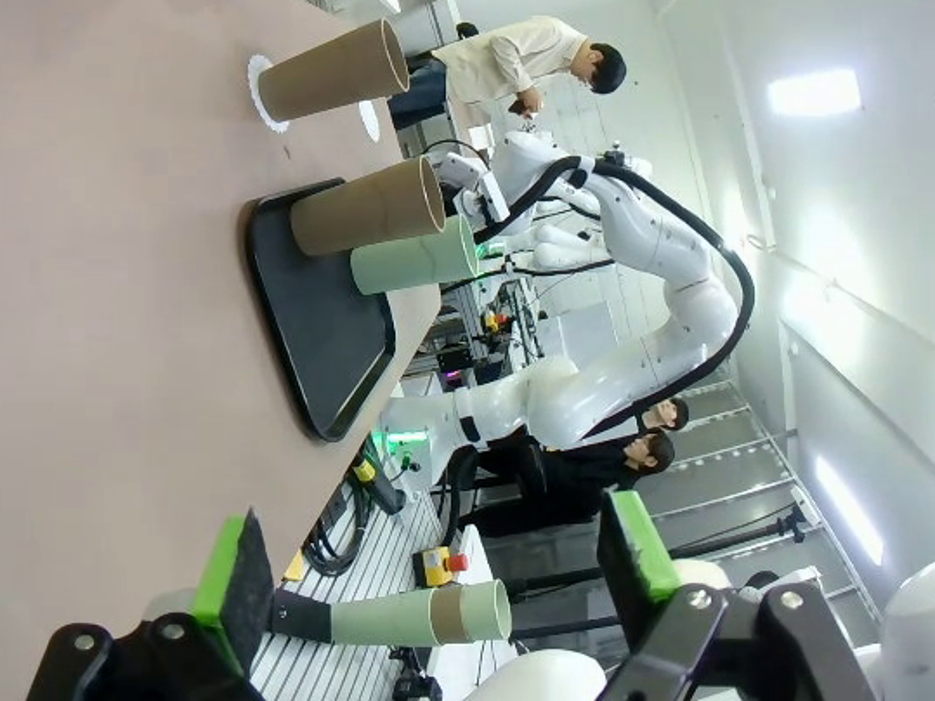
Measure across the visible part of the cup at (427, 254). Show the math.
Actual span ≈ 16.4 cm
Edge pixels: (353, 274), (474, 243)
Span in the image = √((474 - 353)² + (274 - 243)²) = 125 px
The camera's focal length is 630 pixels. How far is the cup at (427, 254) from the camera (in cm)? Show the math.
Depth = focal length · actual span / span in the image = 630 · 16.4 / 125 = 82.7 cm
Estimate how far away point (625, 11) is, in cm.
520.4
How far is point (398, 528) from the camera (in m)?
1.15
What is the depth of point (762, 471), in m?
4.24
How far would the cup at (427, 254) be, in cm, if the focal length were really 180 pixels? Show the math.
Depth = focal length · actual span / span in the image = 180 · 16.4 / 125 = 23.6 cm
